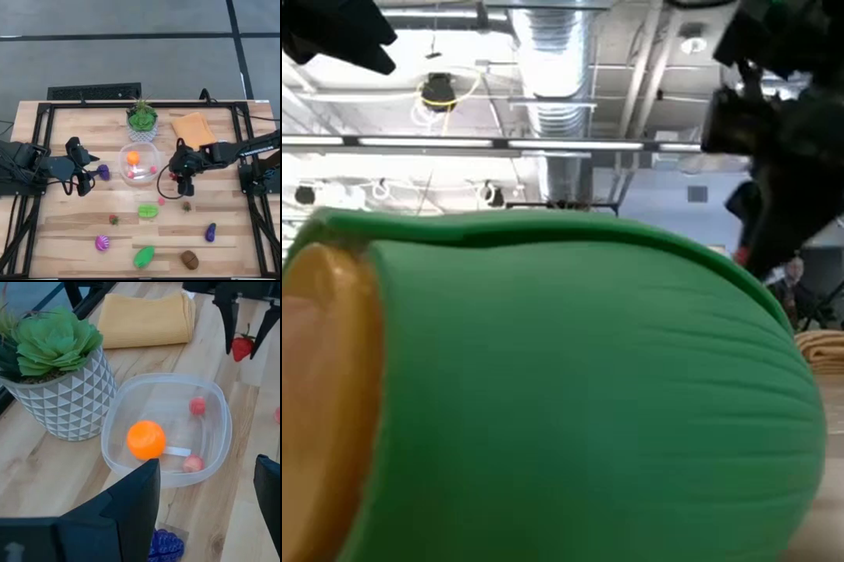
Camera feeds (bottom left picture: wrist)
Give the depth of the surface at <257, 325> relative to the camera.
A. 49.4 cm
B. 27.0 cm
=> A
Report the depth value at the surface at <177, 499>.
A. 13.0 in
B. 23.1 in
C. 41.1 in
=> A
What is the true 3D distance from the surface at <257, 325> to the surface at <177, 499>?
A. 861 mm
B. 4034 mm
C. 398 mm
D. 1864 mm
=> C
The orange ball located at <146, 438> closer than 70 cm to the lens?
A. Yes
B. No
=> A
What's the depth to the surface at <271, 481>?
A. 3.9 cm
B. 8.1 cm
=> B
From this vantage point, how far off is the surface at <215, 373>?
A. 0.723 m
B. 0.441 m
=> B
